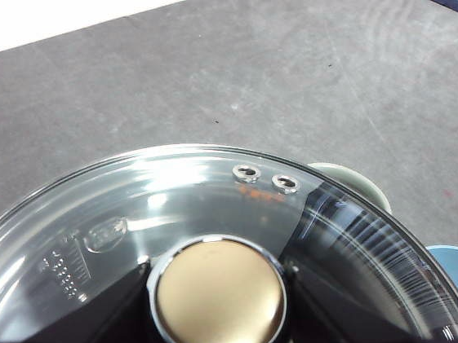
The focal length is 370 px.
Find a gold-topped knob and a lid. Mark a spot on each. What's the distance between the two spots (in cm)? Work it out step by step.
Gold-topped knob: pixel (220, 295), depth ≈ 10.2 cm
Lid: pixel (271, 266), depth ≈ 10.9 cm
Difference in the image plane ≈ 1.6 cm
Depth difference = 10.9 − 10.2 = 0.7 cm
Distance = √(difference in the image plane² + depth difference²) = √(1.6² + 0.7²) = 1.7 cm
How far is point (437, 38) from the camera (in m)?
0.632
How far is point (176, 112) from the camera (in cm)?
46.0
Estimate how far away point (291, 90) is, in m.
0.507
